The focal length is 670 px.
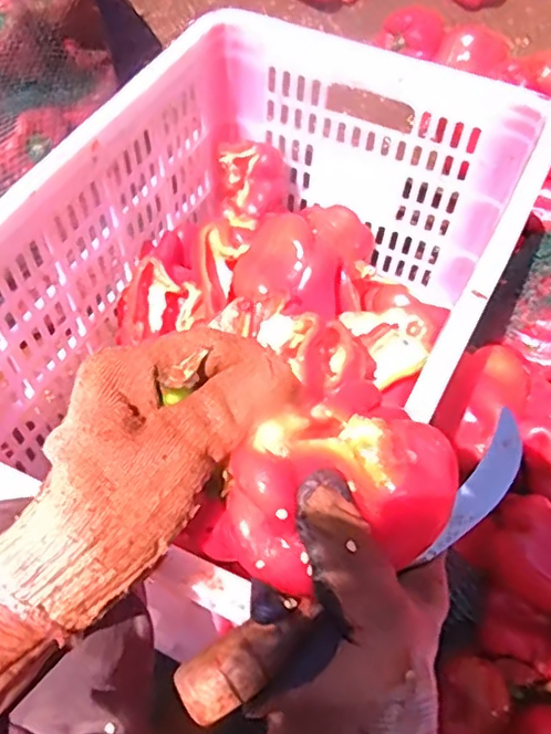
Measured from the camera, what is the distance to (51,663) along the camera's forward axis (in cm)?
26.9

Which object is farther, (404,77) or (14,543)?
(404,77)

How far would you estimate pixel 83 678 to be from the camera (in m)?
0.278

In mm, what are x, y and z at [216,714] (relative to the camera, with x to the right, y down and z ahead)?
(-23, 136, 263)

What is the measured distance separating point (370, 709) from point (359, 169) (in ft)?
1.963

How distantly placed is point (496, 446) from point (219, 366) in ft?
0.420

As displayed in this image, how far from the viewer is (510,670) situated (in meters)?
0.651

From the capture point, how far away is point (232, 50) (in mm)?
671

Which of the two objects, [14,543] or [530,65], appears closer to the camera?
[14,543]

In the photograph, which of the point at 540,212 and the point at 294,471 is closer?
the point at 294,471

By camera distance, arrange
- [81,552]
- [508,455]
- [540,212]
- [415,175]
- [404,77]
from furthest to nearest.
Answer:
[540,212], [415,175], [404,77], [508,455], [81,552]

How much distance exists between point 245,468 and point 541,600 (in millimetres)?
462

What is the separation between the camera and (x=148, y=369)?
0.252m

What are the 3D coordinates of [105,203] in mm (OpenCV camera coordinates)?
(-156, -150, 612)

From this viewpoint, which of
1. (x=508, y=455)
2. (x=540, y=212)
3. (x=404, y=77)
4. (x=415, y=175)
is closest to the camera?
(x=508, y=455)

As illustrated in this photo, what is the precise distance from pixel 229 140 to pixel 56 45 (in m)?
0.239

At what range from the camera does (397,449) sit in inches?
9.98

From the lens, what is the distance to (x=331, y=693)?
0.819 feet

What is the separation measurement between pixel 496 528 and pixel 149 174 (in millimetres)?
472

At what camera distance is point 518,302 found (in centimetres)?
77.6

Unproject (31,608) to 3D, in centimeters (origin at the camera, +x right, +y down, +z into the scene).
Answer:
(-8.4, 8.3, 23.0)

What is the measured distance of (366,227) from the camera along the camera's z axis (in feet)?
2.574

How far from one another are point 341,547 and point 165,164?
528mm
